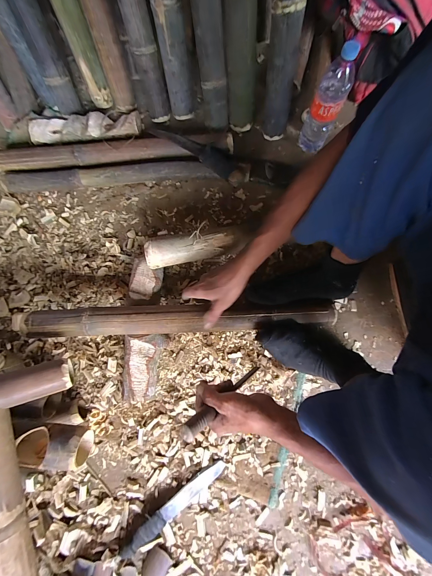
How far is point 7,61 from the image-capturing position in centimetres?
62.5

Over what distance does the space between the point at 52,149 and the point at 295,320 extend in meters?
0.743

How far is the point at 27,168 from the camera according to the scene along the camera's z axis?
65.0 cm

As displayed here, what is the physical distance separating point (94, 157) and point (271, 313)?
0.606 metres

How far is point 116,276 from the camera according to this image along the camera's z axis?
23.72 inches

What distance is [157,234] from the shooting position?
0.635m

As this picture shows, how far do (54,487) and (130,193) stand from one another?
70.8 centimetres

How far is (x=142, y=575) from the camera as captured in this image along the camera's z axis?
0.473 meters

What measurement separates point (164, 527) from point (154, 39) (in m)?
1.066

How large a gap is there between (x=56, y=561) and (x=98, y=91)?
1107 millimetres

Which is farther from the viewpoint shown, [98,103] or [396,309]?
[98,103]

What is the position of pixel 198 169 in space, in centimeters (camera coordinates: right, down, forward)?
(-4.5, -30.2, 61.5)

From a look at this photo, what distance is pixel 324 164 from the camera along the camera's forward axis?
0.345 metres

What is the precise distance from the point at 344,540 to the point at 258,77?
113.2cm

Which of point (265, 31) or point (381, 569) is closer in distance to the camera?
point (381, 569)

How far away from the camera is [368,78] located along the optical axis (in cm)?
62.4

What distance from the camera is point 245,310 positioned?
0.513 meters

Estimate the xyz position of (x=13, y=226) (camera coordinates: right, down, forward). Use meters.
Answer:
(-0.544, -0.164, 0.649)

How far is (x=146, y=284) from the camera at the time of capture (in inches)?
21.63

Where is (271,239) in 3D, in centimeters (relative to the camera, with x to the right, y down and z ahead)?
(9.3, -8.0, 40.3)
